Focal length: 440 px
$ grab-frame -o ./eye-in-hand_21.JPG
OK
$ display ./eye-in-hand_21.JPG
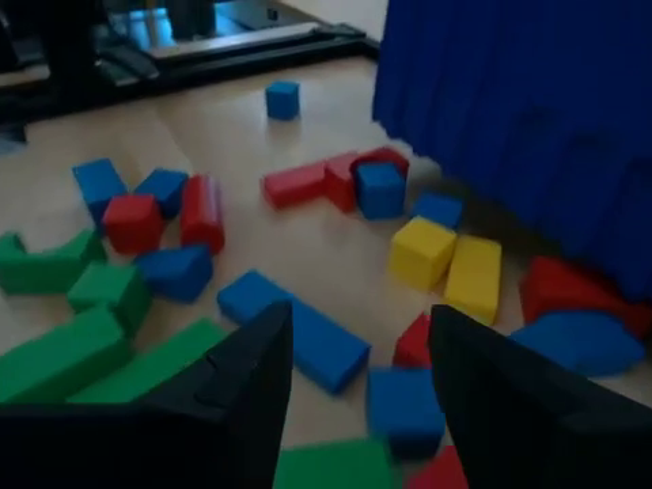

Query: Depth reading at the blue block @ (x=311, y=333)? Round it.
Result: 9 in
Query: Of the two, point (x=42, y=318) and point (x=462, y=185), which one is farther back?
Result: point (x=462, y=185)
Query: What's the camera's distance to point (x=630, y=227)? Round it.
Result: 8 in
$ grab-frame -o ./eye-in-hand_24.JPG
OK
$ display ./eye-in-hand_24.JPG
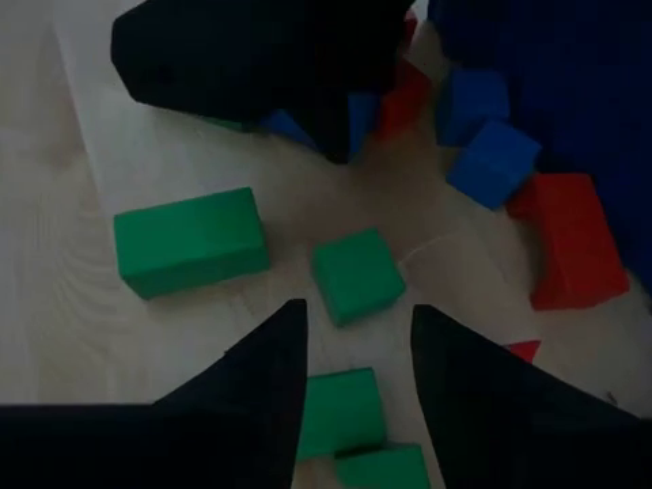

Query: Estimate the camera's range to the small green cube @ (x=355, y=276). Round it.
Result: 7 in
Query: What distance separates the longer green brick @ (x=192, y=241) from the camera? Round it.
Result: 7 in
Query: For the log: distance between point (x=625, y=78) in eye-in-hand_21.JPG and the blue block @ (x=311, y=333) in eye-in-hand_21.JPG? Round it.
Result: 7 in
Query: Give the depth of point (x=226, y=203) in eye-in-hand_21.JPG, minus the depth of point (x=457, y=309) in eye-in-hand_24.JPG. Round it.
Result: 5 in
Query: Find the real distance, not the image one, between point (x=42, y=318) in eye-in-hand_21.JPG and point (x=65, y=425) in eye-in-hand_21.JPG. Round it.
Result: 11 in
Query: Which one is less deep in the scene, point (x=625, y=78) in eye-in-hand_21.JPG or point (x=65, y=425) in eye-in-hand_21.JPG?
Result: point (x=65, y=425) in eye-in-hand_21.JPG
